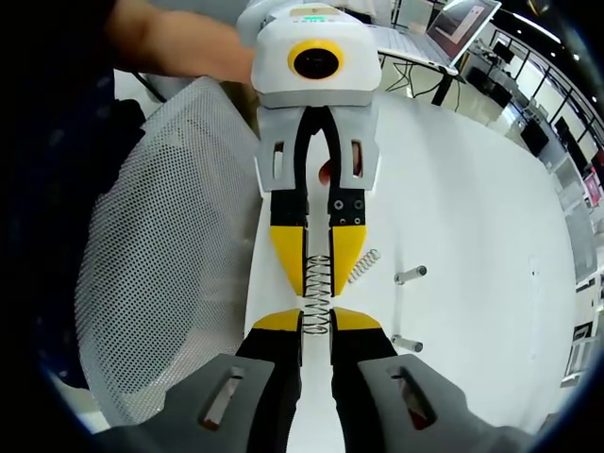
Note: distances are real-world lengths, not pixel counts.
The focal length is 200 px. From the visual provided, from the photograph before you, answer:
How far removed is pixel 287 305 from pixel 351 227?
15.0 centimetres

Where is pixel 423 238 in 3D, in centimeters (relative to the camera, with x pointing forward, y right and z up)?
(26.4, 16.9, -2.1)

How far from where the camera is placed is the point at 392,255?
253 mm

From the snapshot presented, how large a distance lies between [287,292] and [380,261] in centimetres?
12.6

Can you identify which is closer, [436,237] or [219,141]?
[219,141]

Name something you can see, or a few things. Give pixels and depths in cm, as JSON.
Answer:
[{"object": "spring", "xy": [318, 288], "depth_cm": 12.9}]

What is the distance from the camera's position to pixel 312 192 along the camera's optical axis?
0.29 metres

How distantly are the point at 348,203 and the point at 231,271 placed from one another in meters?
0.20

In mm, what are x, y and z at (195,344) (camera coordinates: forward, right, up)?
(176, -135, -143)

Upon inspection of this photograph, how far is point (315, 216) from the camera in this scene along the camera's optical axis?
0.28 m

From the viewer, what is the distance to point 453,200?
0.970ft

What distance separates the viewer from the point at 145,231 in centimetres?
14.8

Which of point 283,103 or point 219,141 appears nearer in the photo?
point 283,103

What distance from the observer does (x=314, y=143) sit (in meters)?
0.34

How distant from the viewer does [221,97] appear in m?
0.20

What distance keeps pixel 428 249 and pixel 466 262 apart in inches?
3.27

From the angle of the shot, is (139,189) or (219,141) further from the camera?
(219,141)

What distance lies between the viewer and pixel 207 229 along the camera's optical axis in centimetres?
22.6
